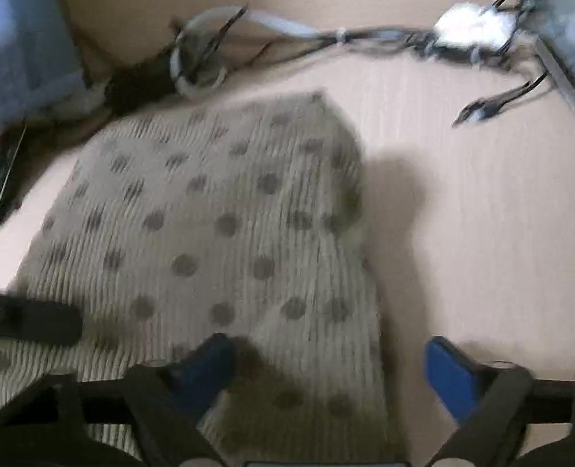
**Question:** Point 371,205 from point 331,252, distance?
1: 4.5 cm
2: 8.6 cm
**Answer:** 2: 8.6 cm

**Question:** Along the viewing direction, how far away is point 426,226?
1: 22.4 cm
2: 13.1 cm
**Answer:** 1: 22.4 cm

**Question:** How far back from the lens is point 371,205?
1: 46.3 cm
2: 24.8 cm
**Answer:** 2: 24.8 cm

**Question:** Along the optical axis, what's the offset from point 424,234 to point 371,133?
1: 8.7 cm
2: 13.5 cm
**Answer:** 1: 8.7 cm

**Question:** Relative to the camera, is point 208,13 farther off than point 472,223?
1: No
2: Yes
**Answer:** 2: Yes

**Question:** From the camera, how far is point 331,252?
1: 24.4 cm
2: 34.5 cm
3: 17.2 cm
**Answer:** 3: 17.2 cm

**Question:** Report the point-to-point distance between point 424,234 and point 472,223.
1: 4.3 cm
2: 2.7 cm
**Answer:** 2: 2.7 cm

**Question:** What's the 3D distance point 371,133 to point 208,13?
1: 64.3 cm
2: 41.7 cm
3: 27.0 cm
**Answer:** 3: 27.0 cm

